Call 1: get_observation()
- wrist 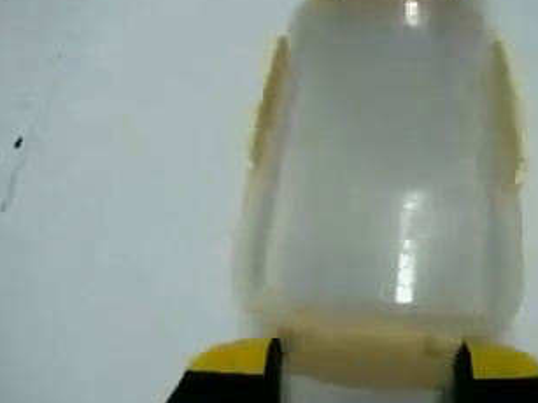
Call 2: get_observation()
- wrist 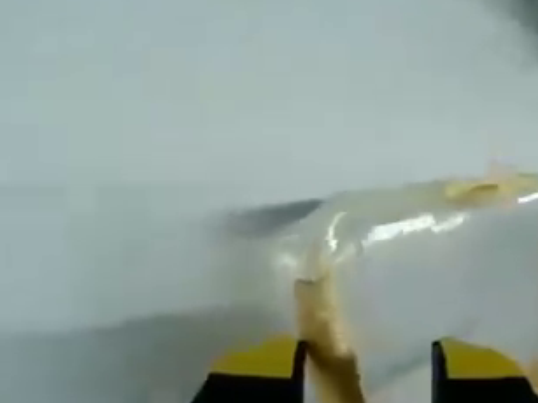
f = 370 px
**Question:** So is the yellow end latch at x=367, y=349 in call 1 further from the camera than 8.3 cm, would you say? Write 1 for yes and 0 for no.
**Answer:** 1

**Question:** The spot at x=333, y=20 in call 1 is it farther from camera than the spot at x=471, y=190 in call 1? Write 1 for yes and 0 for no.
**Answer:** 1

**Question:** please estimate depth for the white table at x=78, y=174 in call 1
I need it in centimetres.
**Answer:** Along the camera's viewing axis, the white table at x=78, y=174 in call 1 is 20.7 cm out.

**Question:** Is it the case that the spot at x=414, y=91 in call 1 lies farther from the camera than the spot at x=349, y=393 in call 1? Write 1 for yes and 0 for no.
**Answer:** 1

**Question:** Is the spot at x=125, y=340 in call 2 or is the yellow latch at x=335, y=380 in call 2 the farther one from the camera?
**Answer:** Of the two, the spot at x=125, y=340 in call 2 and the yellow latch at x=335, y=380 in call 2, the farther is the spot at x=125, y=340 in call 2.

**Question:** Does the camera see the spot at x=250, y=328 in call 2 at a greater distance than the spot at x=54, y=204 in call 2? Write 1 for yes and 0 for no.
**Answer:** 1

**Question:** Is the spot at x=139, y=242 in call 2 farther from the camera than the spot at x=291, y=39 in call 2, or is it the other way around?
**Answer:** Of the spot at x=139, y=242 in call 2 and the spot at x=291, y=39 in call 2, the one with the larger depth is the spot at x=291, y=39 in call 2.

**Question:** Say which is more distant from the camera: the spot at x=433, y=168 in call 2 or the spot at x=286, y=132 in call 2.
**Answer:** Comparing the spot at x=286, y=132 in call 2 and the spot at x=433, y=168 in call 2, the more distant object is the spot at x=433, y=168 in call 2.

